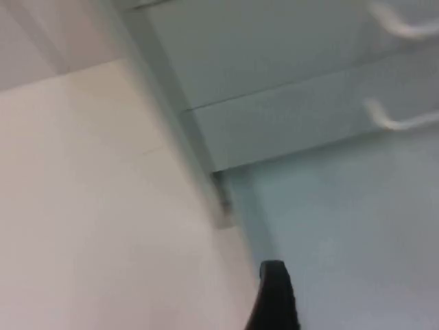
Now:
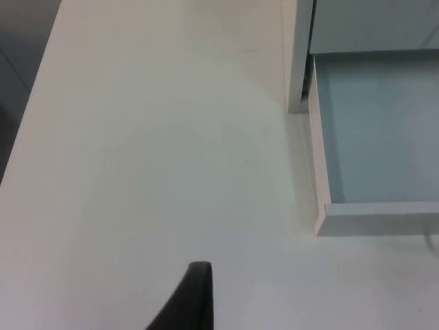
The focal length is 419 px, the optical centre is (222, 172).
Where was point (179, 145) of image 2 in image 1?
[79, 310]
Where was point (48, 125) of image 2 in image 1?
out of view
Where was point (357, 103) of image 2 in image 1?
[296, 207]
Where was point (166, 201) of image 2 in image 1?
out of view
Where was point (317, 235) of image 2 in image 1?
out of view
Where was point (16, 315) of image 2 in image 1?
out of view
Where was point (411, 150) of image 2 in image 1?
[377, 261]
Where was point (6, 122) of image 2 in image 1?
out of view
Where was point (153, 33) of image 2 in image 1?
[40, 150]
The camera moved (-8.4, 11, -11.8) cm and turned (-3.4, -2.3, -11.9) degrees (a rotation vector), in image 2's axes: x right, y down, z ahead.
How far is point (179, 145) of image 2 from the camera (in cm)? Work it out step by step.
In image 1: (79, 310)
Lens distortion: small
Without the rotation = (79, 310) rotated by (3.4, 2.3, 11.9) degrees = (77, 252)
Shift in y = 252 − 145 = 107 px
Pixels from centre = 252 − 172 = 80 px
Depth = (focal length × move down − pixels from centre × move ahead) ÷ shift = (419 × 11 − 80 × (-11.8)) ÷ 107 = (4609 − (-944)) ÷ 107 = 5553 ÷ 107 = 51.9 cm
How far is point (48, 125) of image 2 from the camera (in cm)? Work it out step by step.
In image 1: out of view, so can't triangulate
Depth by eye ≈ 55.8 cm
